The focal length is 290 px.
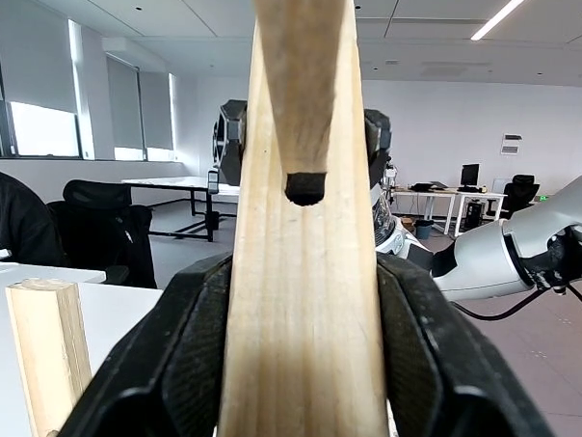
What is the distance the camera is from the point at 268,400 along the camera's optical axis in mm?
65

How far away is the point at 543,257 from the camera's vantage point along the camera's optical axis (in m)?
0.267

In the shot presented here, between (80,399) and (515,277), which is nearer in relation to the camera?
(80,399)

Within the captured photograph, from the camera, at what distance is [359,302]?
7.2cm

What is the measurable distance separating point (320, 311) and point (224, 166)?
75mm

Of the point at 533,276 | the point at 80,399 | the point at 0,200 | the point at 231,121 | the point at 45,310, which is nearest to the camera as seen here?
the point at 80,399

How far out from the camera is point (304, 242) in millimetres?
79

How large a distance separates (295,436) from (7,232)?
1.179 m

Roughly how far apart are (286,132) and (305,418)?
63 millimetres

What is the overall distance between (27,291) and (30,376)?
0.057m

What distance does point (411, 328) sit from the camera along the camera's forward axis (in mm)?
59

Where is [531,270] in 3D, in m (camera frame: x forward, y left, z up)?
(0.274, -0.229, -0.050)

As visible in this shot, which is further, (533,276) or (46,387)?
(533,276)

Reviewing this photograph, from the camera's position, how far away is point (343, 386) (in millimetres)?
65

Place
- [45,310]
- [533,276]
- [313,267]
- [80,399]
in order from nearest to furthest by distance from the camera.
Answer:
[80,399] → [313,267] → [45,310] → [533,276]

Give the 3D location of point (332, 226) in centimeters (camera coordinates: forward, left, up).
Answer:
(8.0, -1.2, -0.2)

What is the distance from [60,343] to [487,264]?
1.205 ft

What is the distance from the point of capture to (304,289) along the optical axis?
0.242 feet

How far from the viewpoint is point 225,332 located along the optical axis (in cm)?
7.2

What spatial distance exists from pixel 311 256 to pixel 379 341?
27mm

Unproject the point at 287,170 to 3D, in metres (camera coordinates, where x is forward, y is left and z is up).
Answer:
(0.077, 0.001, 0.012)

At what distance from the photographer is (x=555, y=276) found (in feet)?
0.859

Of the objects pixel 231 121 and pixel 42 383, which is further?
pixel 42 383
